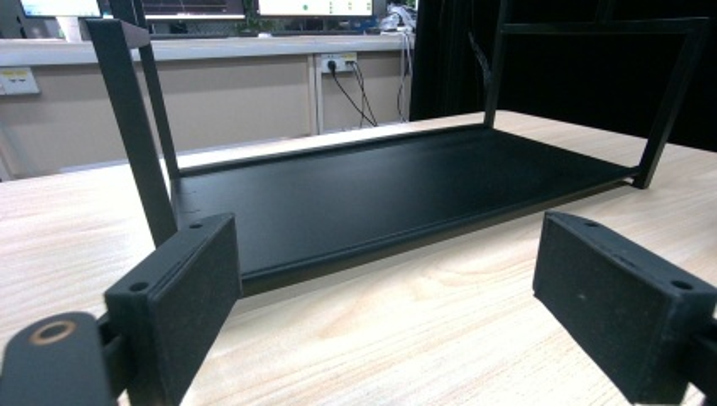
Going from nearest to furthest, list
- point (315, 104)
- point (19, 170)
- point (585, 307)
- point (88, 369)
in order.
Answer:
point (88, 369) → point (585, 307) → point (19, 170) → point (315, 104)

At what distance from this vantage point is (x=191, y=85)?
4.529ft

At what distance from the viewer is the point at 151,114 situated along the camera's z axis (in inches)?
53.80

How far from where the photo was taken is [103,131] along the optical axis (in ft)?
4.238

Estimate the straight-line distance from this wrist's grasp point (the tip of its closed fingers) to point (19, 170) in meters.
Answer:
1.590

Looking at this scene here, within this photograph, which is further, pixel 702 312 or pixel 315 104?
pixel 315 104

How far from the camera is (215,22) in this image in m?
1.680

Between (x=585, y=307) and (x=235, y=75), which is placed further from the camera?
(x=235, y=75)

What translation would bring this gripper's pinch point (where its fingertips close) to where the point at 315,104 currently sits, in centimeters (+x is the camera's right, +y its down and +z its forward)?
(-20.3, -46.6, 157.1)

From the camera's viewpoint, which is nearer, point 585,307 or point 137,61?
point 585,307

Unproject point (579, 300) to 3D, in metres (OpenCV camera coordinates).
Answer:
(0.049, 0.021, 0.081)

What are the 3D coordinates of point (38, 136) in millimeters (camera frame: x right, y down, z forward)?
(-1054, -224, 1203)

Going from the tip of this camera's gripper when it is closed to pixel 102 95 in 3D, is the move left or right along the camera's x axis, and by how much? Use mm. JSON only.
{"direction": "left", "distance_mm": 884}

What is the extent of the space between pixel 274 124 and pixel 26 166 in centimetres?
87.3

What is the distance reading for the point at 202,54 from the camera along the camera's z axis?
130.8 centimetres

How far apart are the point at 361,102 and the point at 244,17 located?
0.661 m

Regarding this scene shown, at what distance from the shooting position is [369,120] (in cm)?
189.2

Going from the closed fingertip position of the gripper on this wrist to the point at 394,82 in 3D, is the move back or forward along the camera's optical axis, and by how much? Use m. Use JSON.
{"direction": "forward", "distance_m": 1.770}

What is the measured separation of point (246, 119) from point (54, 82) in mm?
625

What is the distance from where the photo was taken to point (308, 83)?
162.8 cm

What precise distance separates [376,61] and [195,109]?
2.848 feet

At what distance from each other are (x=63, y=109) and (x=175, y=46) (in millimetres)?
418

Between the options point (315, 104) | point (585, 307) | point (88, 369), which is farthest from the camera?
point (315, 104)

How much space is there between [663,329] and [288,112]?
1.663 meters

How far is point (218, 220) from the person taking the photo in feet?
0.295

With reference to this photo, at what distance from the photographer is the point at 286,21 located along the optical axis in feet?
5.867

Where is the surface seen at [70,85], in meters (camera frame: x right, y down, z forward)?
(-0.939, -0.388, 1.190)
